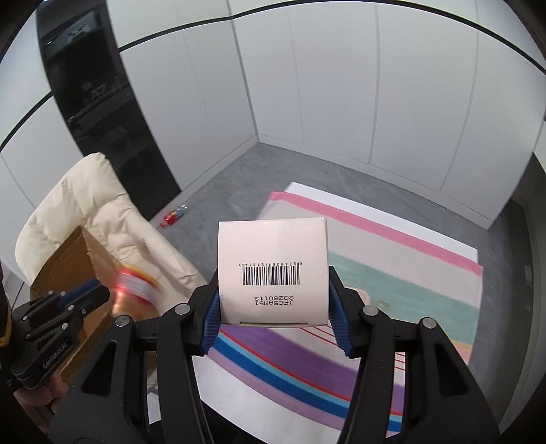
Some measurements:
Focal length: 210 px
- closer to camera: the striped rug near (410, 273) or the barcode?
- the barcode
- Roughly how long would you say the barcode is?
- 2.5 cm
